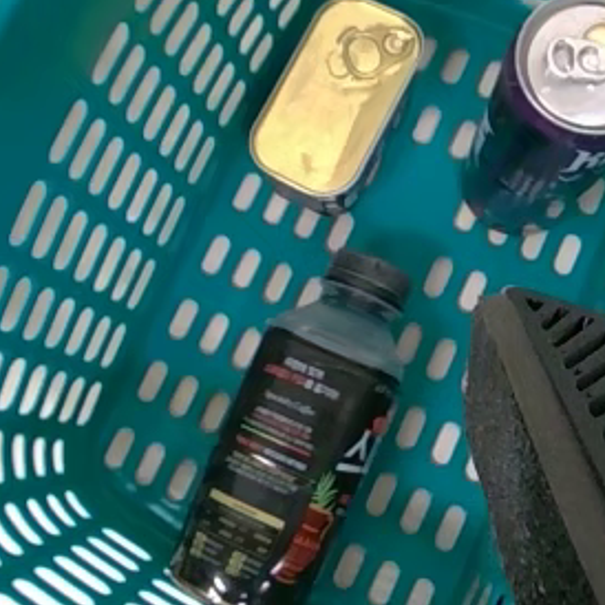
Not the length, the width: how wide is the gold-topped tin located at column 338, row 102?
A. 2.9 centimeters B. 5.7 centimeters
B. 5.7 centimeters

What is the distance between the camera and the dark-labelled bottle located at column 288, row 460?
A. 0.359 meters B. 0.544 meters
A. 0.359 meters

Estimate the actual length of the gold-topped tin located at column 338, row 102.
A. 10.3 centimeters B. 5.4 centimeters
A. 10.3 centimeters

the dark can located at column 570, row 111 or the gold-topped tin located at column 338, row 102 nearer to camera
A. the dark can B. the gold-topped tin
A. the dark can

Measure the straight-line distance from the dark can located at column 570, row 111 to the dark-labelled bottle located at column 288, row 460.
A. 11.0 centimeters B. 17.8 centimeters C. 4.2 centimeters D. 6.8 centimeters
B. 17.8 centimeters

